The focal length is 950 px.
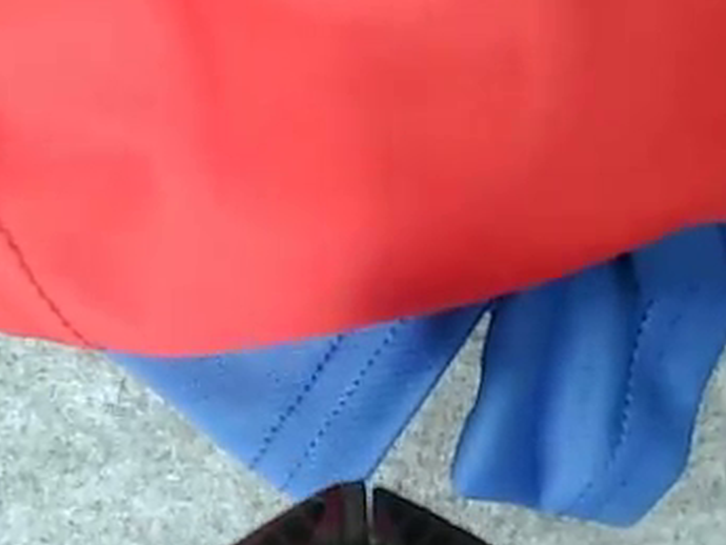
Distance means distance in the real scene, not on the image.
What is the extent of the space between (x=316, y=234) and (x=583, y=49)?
1.54 inches

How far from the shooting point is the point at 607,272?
0.150 metres

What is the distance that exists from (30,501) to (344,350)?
90mm

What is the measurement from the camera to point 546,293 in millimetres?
144

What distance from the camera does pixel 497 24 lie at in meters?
0.102

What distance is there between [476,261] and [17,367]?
120 millimetres

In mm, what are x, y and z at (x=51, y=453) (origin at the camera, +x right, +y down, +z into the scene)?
(-65, 38, 202)

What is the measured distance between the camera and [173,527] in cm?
20.2

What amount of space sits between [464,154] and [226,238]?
1.41 inches

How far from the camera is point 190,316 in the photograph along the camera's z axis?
0.133m

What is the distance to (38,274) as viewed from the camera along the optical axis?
134 mm

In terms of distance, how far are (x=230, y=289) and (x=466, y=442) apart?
0.051 metres

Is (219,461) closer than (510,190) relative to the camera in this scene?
No

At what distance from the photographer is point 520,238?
114 millimetres

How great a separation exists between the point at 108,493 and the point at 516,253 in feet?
0.406

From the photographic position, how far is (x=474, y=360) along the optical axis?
0.612 feet

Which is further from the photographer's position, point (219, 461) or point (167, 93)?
point (219, 461)

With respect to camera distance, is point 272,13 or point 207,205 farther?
point 207,205

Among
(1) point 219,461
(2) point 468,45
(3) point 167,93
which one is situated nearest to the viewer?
(2) point 468,45

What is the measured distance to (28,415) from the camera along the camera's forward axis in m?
0.201

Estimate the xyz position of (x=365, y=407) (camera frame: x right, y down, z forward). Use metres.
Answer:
(0.000, 0.023, 0.158)

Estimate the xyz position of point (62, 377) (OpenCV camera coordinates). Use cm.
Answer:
(-6.1, 2.2, 19.8)

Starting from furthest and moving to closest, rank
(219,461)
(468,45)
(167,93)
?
(219,461) > (167,93) > (468,45)
